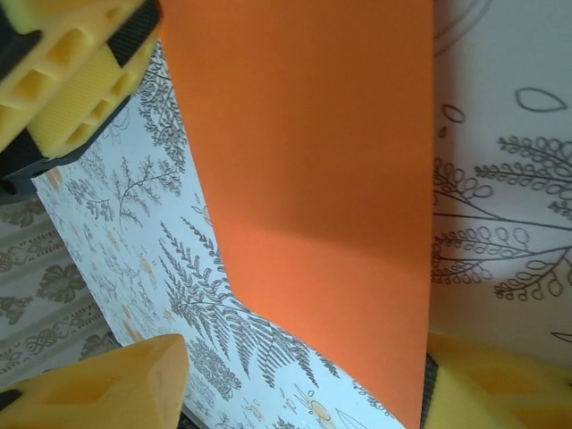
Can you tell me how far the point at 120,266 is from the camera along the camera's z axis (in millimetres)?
306

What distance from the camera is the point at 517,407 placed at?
2.25 inches

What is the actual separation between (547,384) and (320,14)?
0.267ft

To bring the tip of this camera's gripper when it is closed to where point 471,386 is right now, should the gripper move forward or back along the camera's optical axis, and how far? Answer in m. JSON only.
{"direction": "back", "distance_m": 0.031}

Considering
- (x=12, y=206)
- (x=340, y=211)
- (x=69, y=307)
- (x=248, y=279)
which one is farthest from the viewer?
(x=69, y=307)

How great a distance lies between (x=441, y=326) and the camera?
8.7 centimetres

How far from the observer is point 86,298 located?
0.592m

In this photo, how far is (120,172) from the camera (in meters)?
0.202

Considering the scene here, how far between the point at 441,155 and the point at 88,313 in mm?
673

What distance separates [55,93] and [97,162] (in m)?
0.146

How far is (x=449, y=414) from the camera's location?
6.4cm

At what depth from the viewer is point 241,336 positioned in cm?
18.1

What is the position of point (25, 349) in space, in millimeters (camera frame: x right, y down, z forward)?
(-411, 211, 539)

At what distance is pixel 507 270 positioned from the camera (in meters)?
0.070

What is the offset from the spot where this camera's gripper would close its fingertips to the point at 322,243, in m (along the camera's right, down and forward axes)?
(0.008, -0.028, 0.003)

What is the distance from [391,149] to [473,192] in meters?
0.018

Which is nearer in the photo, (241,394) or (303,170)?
(303,170)

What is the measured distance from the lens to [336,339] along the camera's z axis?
0.108 meters

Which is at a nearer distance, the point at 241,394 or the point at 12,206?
the point at 241,394

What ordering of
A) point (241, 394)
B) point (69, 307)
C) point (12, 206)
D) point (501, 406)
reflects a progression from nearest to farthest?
point (501, 406) → point (241, 394) → point (12, 206) → point (69, 307)

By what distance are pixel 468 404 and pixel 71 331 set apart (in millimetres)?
676

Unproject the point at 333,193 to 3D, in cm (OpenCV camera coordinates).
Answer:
(1.1, -0.5, 8.6)

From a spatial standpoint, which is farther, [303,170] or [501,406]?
[303,170]

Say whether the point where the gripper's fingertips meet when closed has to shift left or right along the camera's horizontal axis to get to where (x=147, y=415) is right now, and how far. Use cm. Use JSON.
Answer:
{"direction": "left", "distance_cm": 2.9}

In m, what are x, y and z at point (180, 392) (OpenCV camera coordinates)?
(-0.027, 0.045, 0.086)

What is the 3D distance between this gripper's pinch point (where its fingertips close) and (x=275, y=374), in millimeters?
90

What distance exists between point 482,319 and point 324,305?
4.3cm
